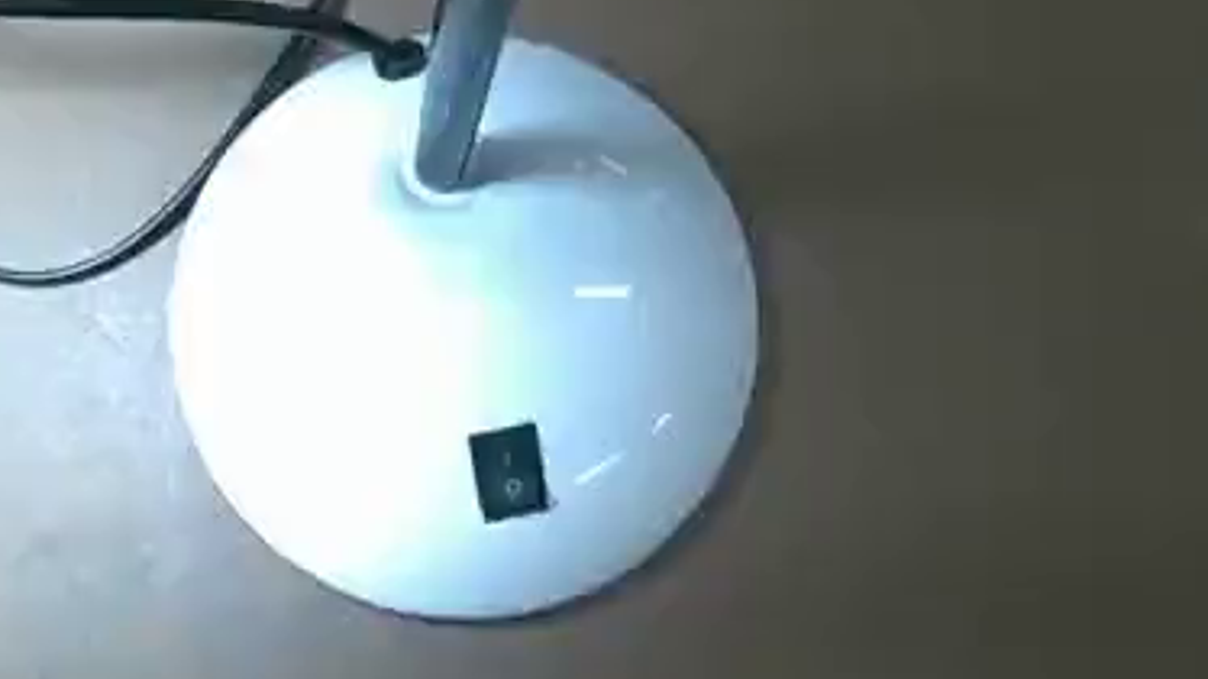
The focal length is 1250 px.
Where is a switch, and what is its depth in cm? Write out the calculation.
Pixel: (505, 473)
Endpoints: (501, 429), (515, 515)
Span in pixels = √((515 − 501)² + (515 − 429)²) = 87 px
Physical span ≈ 2.0 cm
Distance from the camera = focal length × physical span / span in pixels = 1250 × 2.0 / 87 = 28.7 cm
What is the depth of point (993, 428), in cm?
30.7
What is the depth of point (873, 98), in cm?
31.1
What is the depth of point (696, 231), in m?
0.298
